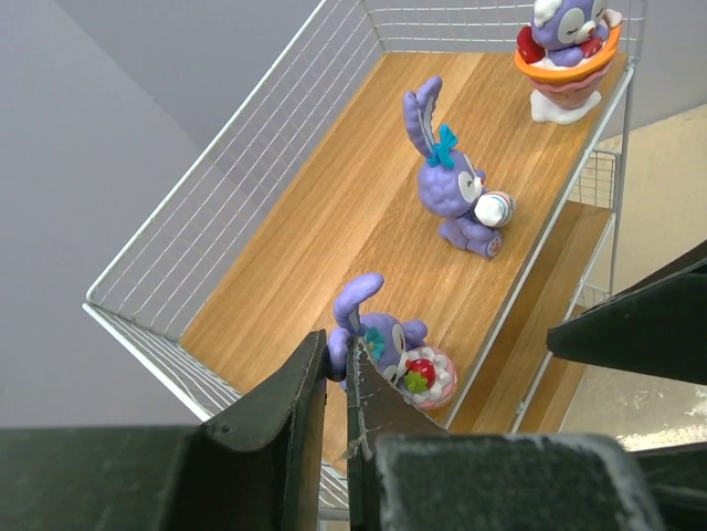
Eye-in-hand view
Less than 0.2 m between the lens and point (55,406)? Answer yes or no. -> No
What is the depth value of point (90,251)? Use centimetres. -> 52.1 cm
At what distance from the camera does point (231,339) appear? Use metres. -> 0.280 m
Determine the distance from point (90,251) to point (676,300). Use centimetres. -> 57.8 cm
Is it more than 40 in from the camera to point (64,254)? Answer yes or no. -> No
